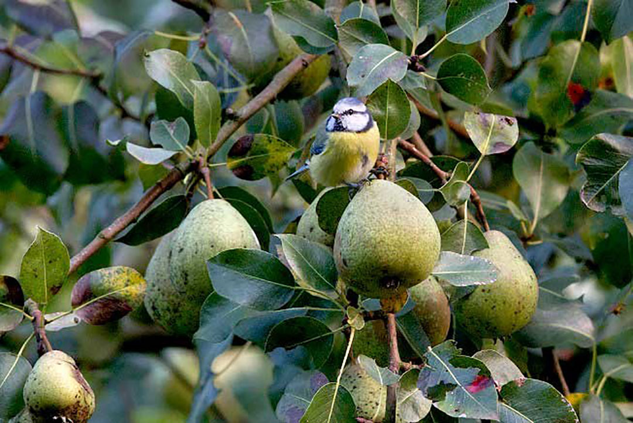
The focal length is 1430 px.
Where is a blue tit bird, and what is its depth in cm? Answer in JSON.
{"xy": [343, 145], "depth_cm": 97.5}
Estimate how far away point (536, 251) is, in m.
1.398
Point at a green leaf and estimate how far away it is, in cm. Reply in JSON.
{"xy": [251, 278], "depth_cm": 105.2}
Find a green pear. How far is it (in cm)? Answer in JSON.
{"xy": [190, 264], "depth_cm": 109.1}
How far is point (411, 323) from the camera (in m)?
1.075
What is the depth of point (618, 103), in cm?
135.0
